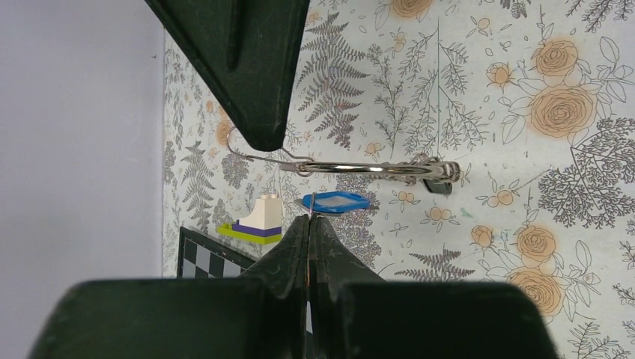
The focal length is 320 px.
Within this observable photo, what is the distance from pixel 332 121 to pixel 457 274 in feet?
0.681

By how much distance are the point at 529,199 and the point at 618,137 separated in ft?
0.232

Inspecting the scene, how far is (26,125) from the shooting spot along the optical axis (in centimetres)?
46.9

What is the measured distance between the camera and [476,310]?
31 millimetres

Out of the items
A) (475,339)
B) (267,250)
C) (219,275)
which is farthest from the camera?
(219,275)

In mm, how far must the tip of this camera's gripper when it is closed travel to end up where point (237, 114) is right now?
60

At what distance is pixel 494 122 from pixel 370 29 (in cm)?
16.1

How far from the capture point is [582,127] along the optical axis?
23.9 centimetres

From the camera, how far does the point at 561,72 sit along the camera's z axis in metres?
0.245

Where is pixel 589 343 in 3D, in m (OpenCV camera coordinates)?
(0.205, 0.122, 0.242)

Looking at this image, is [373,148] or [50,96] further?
[50,96]

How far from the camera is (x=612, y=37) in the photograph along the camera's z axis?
0.747 ft

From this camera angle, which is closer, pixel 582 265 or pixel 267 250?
pixel 582 265

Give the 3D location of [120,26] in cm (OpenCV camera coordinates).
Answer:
(-34.8, -27.4, 55.7)

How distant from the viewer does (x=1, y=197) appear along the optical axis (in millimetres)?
455

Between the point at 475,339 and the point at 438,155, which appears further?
the point at 438,155

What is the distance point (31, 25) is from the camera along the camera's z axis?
0.465m

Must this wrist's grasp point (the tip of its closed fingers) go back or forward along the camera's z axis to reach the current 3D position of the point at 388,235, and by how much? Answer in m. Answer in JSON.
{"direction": "forward", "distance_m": 0.187}

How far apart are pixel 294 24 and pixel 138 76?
1.949 ft

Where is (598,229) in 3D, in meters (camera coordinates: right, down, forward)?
(0.207, 0.034, 0.236)

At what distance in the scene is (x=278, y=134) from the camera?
128 millimetres

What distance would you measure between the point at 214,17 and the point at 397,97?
0.245 metres

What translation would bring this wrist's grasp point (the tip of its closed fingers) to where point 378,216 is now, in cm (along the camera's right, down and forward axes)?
(6.5, 1.7, 19.3)

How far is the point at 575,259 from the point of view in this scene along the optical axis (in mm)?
245

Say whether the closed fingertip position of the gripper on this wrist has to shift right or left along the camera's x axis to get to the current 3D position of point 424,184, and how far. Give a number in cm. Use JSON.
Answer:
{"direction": "right", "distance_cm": 10.4}

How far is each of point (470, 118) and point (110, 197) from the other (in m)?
0.588

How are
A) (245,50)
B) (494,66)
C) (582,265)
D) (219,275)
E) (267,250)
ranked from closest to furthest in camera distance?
(245,50) → (582,265) → (494,66) → (267,250) → (219,275)
